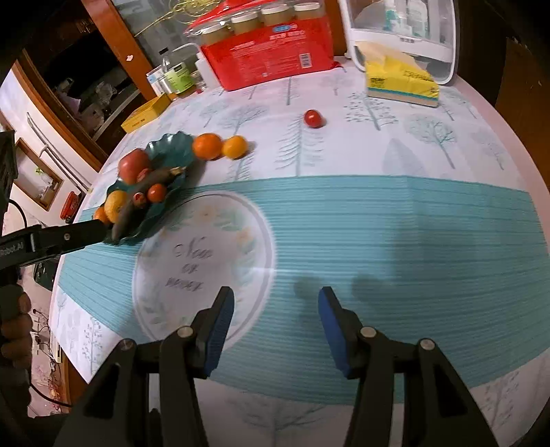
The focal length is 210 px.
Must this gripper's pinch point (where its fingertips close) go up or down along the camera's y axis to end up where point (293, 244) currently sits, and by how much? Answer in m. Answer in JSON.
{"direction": "up", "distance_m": 0.029}

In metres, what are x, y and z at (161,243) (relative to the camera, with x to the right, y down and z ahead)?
(-0.153, 0.009, 0.251)

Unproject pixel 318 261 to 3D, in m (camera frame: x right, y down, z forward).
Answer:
(0.038, 0.022, 0.188)

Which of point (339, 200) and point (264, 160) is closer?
point (339, 200)

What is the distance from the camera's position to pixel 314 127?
0.899ft

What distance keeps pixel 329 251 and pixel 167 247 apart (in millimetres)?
197

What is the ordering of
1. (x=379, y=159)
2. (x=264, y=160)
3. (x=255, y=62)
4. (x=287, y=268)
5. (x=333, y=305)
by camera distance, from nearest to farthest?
(x=333, y=305)
(x=287, y=268)
(x=379, y=159)
(x=264, y=160)
(x=255, y=62)

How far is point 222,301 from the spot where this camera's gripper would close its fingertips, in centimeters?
3.9

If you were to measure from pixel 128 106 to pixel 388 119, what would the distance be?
5.920 ft

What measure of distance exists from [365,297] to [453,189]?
0.170 metres

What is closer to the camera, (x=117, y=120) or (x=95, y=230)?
(x=95, y=230)

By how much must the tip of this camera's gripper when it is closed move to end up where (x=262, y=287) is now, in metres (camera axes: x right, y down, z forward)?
(-0.014, 0.010, 0.061)

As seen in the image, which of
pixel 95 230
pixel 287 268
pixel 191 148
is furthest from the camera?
pixel 191 148

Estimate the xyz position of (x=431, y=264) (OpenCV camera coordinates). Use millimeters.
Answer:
(144, 26, 155)

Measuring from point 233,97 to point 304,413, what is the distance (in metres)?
0.557

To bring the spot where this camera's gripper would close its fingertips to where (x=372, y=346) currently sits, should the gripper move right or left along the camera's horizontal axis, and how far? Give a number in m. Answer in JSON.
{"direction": "right", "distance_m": 0.036}

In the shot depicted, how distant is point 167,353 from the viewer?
6.2 centimetres

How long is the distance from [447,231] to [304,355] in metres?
0.182

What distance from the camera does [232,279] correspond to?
7.94 inches

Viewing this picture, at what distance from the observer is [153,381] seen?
0.549 ft

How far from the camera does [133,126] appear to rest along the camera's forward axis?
53.2cm

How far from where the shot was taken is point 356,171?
0.725ft

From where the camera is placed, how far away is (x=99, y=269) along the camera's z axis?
0.895 feet

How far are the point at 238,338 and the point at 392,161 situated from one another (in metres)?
0.256

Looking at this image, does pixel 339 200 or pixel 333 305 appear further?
pixel 339 200

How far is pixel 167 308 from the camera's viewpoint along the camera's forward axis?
0.674 feet

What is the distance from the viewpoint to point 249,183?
25.3 cm
